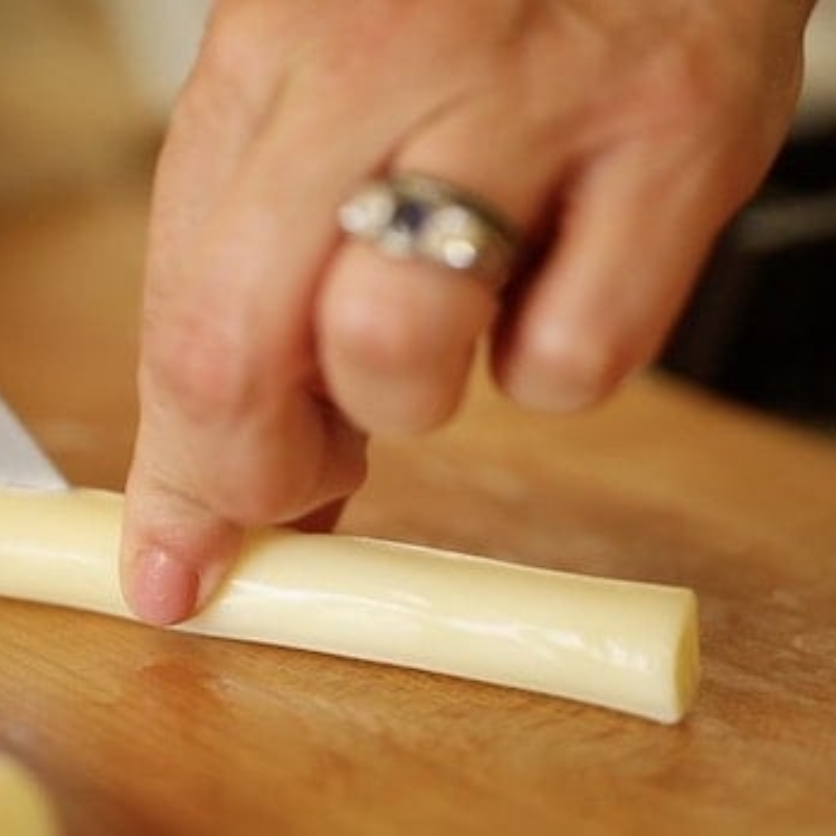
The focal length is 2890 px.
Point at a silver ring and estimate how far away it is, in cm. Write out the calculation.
Pixel: (432, 226)
Edges: (348, 200), (513, 252)
Span in the image = sqrt((513 - 348)^2 + (252 - 200)^2) = 173 px
Real span ≈ 2.0 cm
Distance = focal length * real span / span in the image = 2890 * 2.0 / 173 = 33.4 cm
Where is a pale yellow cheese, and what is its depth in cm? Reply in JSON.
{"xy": [322, 595], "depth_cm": 38.5}
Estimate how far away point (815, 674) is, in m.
0.392
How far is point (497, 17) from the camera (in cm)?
34.5
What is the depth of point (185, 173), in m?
0.358
